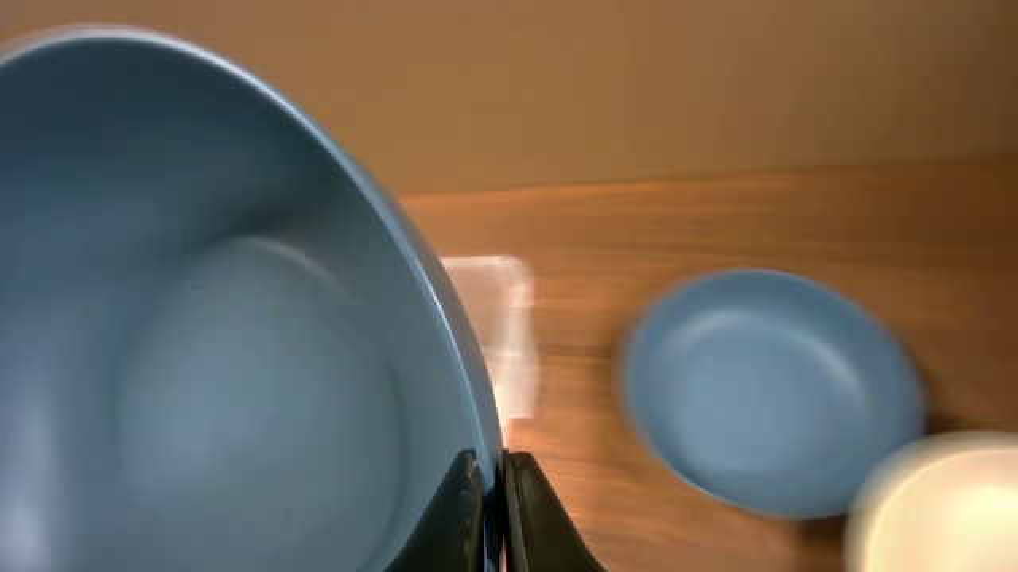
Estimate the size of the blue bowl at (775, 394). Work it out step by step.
Physical size ≈ 21.4 cm
Edge pixels: (681, 476), (853, 304)
Size in pixels = sqrt((853 - 681)^2 + (476 - 304)^2) = 243 px
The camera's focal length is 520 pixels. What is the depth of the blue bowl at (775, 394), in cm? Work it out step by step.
Depth = focal length * physical size / size in pixels = 520 * 21.4 / 243 = 45.8 cm
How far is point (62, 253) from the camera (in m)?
0.16
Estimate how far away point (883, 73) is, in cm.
45.9
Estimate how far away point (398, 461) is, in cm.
14.5
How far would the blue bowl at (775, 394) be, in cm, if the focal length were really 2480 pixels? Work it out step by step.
Depth = focal length * physical size / size in pixels = 2480 * 21.4 / 243 = 218.4 cm
